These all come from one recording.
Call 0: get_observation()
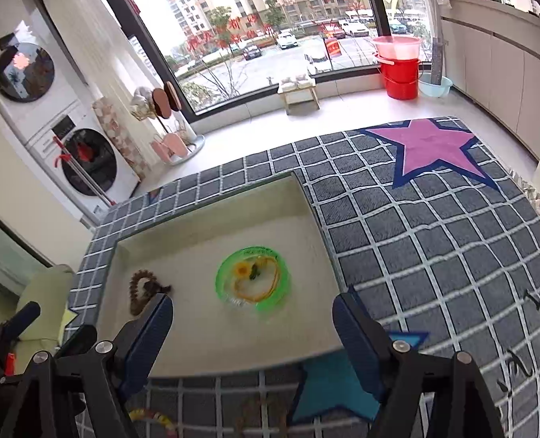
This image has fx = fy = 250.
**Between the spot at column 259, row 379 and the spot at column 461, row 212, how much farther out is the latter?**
3.8 cm

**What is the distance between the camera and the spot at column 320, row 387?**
16.1 cm

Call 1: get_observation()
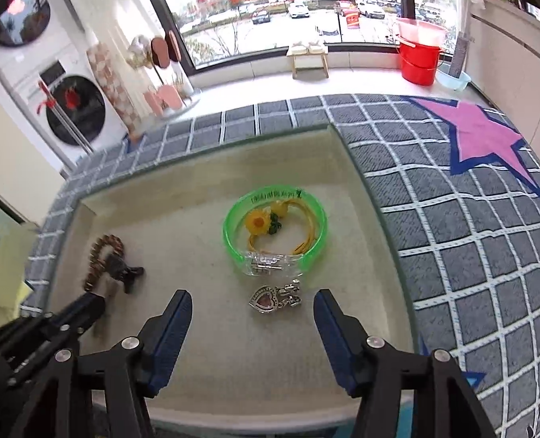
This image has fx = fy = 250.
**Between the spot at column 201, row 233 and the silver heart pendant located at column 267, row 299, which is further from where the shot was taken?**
the spot at column 201, row 233

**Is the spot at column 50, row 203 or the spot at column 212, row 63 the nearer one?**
the spot at column 50, row 203

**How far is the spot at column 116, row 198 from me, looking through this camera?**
22.6 cm

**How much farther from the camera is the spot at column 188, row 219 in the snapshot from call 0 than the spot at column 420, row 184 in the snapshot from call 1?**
13.1 cm

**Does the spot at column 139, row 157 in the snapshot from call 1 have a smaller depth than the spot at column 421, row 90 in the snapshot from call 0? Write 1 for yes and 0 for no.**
1

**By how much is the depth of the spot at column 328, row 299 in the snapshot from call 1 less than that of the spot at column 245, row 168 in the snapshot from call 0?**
29.0 cm

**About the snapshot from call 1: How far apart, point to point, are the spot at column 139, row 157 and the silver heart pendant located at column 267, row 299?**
26.8 cm

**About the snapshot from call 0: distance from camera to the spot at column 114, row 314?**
26.6 cm

